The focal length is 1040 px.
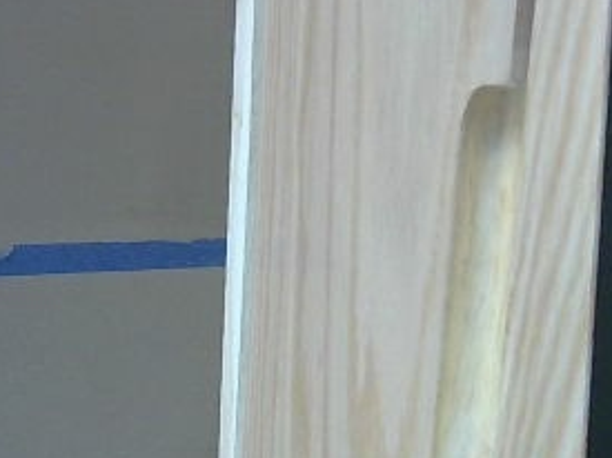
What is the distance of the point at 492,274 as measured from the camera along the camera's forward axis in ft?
0.706

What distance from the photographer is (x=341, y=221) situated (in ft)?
0.896

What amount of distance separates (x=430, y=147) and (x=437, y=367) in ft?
0.159

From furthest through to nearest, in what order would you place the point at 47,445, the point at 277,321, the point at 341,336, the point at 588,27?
the point at 47,445 → the point at 277,321 → the point at 341,336 → the point at 588,27

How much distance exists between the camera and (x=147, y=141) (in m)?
0.337

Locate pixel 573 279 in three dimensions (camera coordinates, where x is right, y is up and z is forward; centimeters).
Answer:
(4.8, -0.9, 18.3)

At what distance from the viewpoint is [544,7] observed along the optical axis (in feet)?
0.623

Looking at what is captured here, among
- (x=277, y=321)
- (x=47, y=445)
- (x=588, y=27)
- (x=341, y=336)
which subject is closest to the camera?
(x=588, y=27)

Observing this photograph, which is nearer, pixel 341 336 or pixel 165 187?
pixel 341 336

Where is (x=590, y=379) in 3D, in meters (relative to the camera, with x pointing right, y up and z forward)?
(0.039, -0.021, 0.140)

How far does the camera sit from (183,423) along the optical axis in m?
0.357

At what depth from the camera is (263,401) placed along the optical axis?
328 millimetres

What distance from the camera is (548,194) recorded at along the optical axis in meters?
0.189

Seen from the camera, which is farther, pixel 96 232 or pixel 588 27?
pixel 96 232

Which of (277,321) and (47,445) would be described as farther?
(47,445)

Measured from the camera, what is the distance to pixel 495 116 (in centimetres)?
21.3

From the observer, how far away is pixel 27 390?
335 millimetres

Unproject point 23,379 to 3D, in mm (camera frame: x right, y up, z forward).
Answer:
(-89, -48, 334)

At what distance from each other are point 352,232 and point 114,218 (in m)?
0.102

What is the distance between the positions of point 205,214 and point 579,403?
18.9cm

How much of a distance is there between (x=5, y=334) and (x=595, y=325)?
234 mm

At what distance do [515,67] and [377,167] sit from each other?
6.1 cm

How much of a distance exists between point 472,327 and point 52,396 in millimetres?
171
